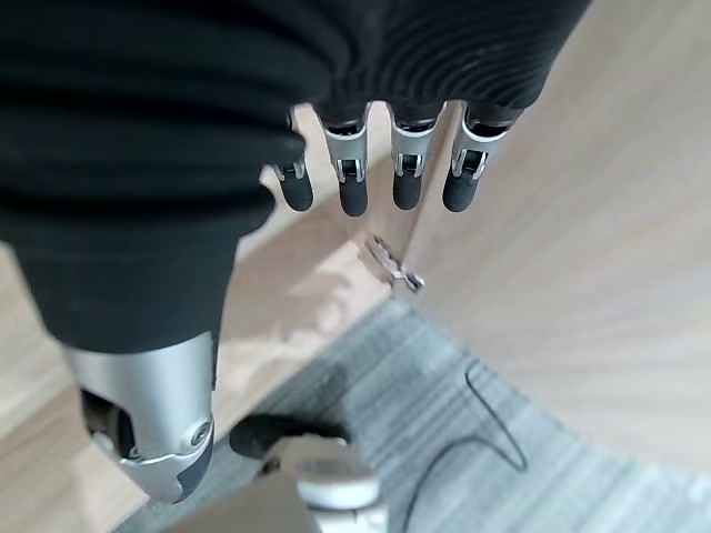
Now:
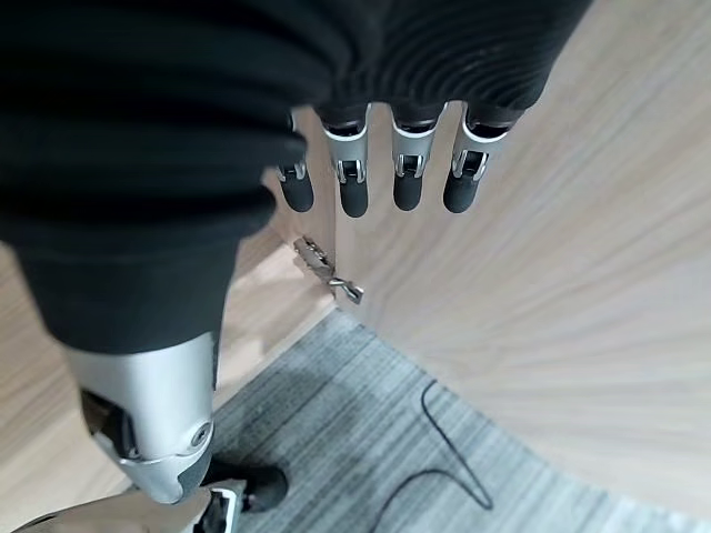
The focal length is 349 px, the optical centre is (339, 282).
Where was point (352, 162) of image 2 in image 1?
on the gripper
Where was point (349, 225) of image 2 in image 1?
[420, 231]
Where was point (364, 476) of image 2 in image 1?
[413, 439]
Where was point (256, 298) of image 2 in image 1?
[325, 286]
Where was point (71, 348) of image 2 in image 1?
on the gripper
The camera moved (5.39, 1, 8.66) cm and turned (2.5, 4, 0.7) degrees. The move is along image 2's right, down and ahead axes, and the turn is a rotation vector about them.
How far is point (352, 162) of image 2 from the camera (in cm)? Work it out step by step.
Match in image 1: it moves with the camera, so can't triangulate
Estimated depth ≈ 14.2 cm
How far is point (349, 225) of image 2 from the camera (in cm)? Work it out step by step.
Match in image 1: (420, 231)
Lens distortion: small
Corrected for the turn = (420, 231) rotated by (-2.5, -4, -0.7) degrees = (394, 246)
Disparity in x = 394 − 349 = 45 px
Pixels from centre = 394 − 339 = 55 px
Depth = (focal length × move right − pixels from centre × move ahead) / disparity = (349 × 5.39 − 55 × 8.66) / 45 = (1881.11 − 476.3) / 45 = 1404.81 / 45 = 31.2 cm
